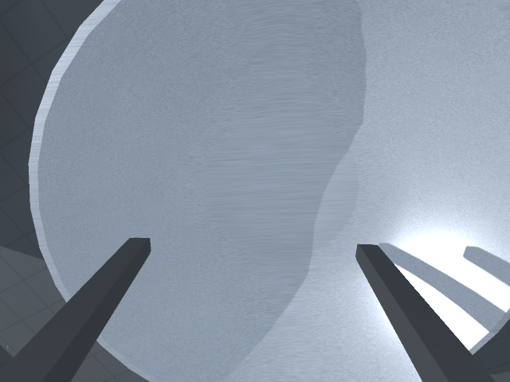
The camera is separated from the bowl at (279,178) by 150 millimetres.
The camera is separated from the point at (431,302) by 136 millimetres.
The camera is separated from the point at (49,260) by 111 millimetres.
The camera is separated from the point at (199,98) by 130 millimetres.
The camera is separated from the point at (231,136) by 144 millimetres.
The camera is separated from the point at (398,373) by 133 millimetres.
